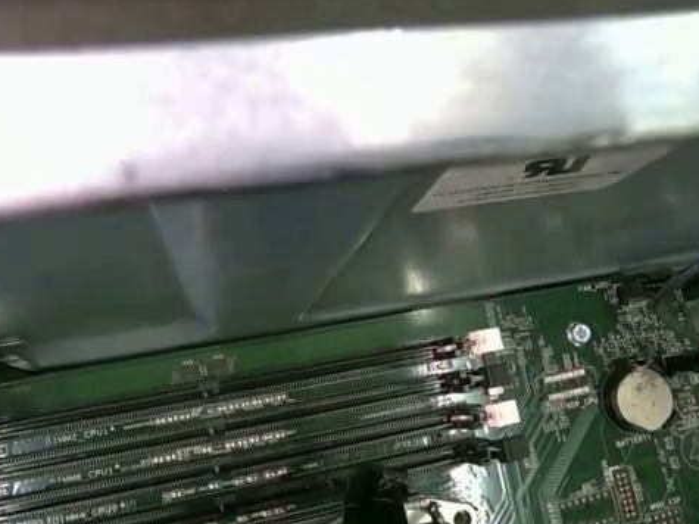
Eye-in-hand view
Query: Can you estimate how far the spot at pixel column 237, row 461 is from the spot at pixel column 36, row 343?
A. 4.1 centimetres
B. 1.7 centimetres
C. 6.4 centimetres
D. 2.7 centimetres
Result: C
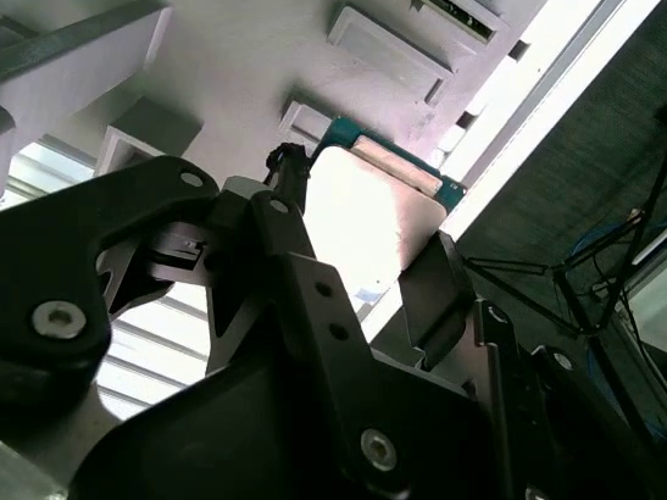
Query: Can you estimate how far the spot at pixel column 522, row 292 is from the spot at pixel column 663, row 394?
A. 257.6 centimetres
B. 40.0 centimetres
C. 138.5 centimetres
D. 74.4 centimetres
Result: B
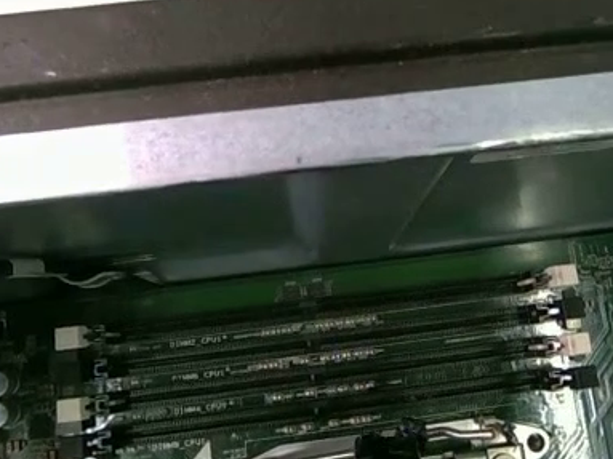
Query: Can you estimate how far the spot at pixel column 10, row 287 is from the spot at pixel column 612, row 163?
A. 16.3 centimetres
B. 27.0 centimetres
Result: A
